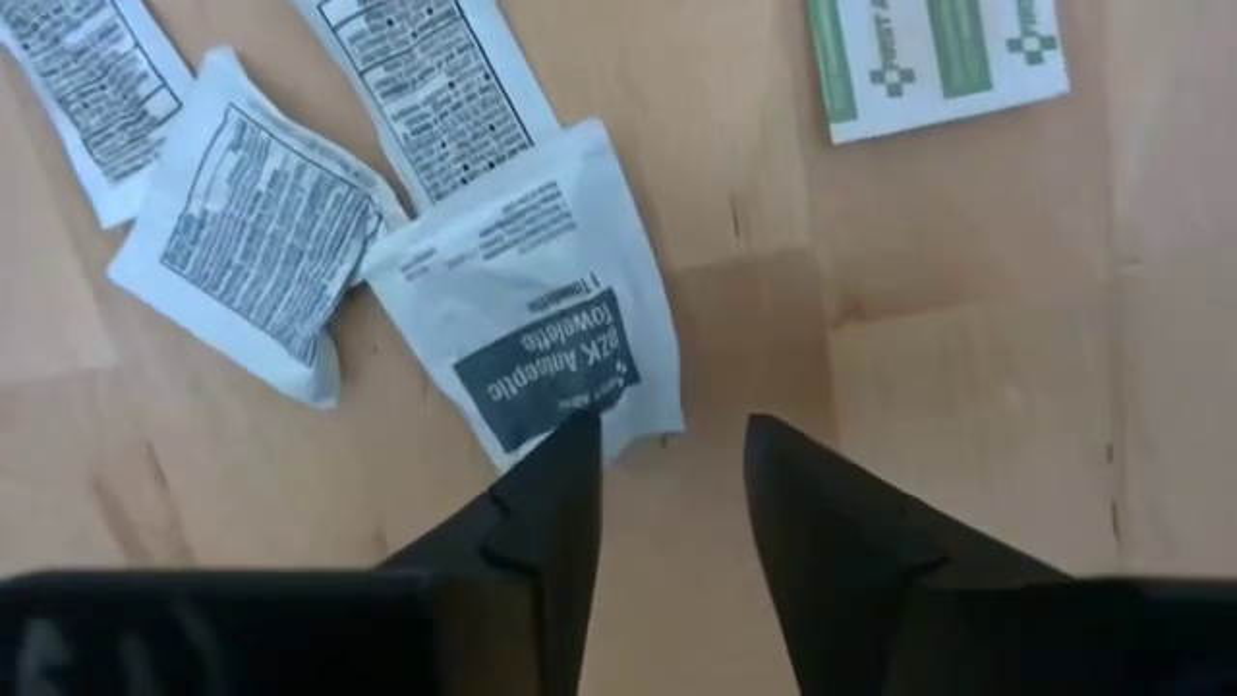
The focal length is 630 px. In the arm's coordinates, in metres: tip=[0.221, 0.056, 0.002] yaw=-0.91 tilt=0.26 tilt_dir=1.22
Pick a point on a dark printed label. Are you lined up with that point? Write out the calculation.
Dark printed label: at (547, 372)
Where the gripper would land: (682, 452)
Error right in the picture ≈ -0.025 m
Error up in the picture ≈ 0.014 m
Picture right, in the arm's axes = (cos(yaw), sin(yaw)) = (cos(-0.91), sin(-0.91)) = (0.614, -0.790)
Picture up, in the arm's axes = (-sin(yaw), cos(yaw)) = (0.790, 0.614)
Move = error right × picture right + error up × picture up = -0.025 × (0.614, -0.790) + 0.014 × (0.790, 0.614) = (-0.004, 0.028) m
Goal = tip + move = (0.221, 0.056) + (-0.004, 0.028) = (0.217, 0.084) m
Distance to move = √((-0.004)² + 0.028²) = 0.028 m
Lined up (within 0.02 m)? 0.028 ≥ 0.02, so no
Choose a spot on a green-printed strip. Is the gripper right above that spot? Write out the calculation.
Green-printed strip: at (936, 57)
Where the gripper would land: (682, 452)
Error right in the picture ≈ 0.038 m
Error up in the picture ≈ 0.065 m
Picture right, in the arm's axes = (cos(yaw), sin(yaw)) = (cos(-0.91), sin(-0.91)) = (0.614, -0.790)
Picture up, in the arm's axes = (-sin(yaw), cos(yaw)) = (0.790, 0.614)
Move = error right × picture right + error up × picture up = 0.038 × (0.614, -0.790) + 0.065 × (0.790, 0.614) = (0.075, 0.010) m
Goal = tip + move = (0.221, 0.056) + (0.075, 0.010) = (0.296, 0.066) m
Distance to move = √(0.075² + 0.010²) = 0.076 m
Lined up (within 0.02 m)? 0.076 ≥ 0.02, so no
